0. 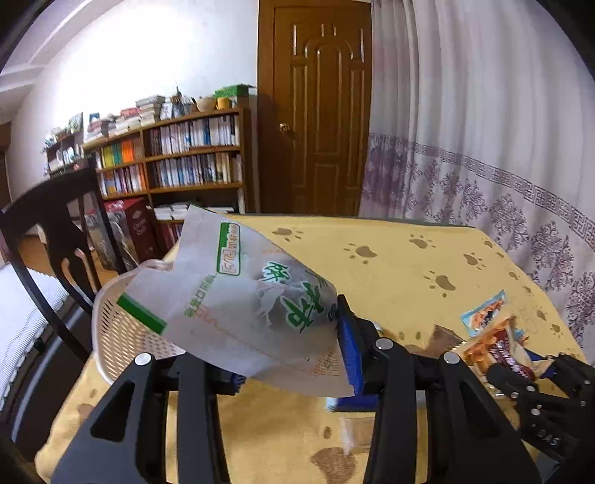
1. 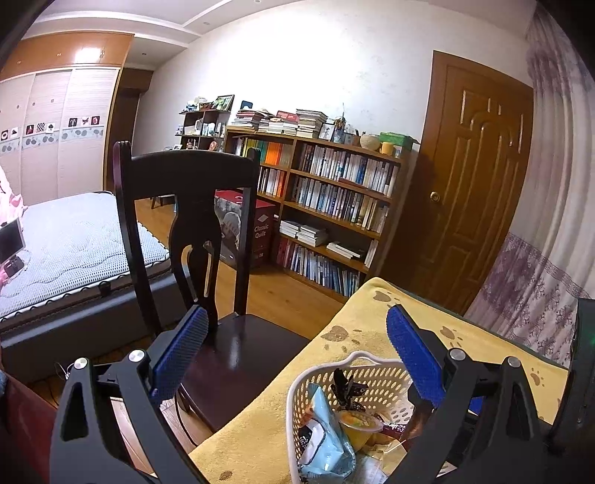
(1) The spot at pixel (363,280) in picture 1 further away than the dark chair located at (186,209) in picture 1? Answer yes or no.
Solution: yes
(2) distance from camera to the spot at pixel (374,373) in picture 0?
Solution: That's 0.066 meters.
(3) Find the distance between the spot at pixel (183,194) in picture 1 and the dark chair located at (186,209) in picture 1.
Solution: It's about 0.034 meters.
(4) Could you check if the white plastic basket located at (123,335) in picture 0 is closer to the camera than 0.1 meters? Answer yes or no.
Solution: no
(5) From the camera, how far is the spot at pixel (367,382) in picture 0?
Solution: It's about 0.062 meters away.
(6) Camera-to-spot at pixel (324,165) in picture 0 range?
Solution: The camera is 1.638 meters from the spot at pixel (324,165) in picture 0.
